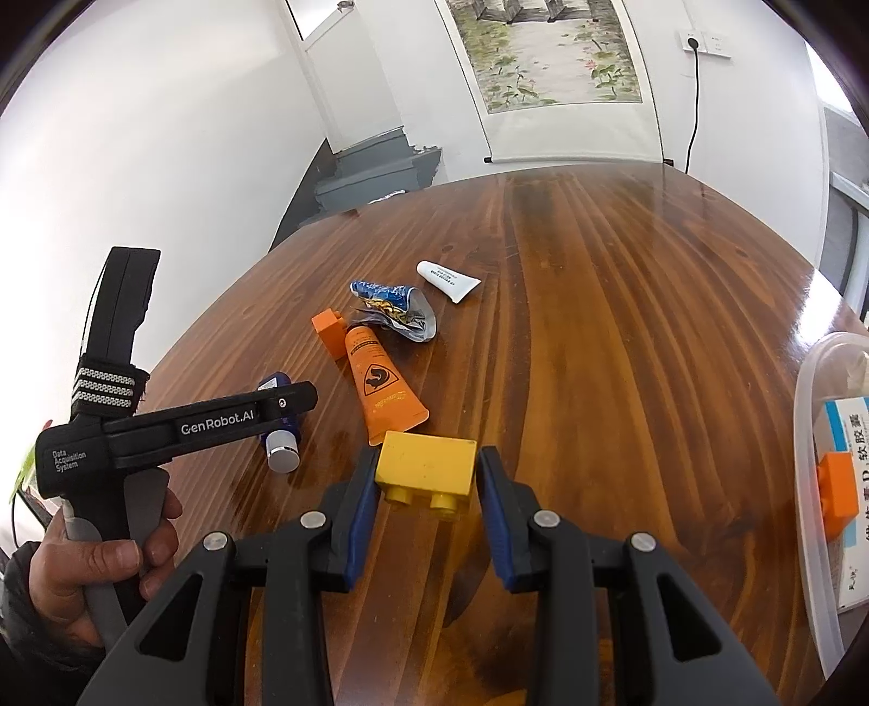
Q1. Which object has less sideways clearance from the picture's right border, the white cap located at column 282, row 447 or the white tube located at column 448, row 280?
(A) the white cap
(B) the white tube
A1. B

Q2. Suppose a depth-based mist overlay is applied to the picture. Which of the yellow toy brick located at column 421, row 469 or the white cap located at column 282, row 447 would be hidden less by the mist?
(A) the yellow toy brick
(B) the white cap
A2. A

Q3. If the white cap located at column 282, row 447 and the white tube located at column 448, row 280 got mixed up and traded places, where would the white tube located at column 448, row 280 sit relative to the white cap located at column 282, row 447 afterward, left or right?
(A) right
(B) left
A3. B

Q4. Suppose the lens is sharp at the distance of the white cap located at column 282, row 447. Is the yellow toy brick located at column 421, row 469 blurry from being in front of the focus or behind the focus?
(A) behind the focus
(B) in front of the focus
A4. B

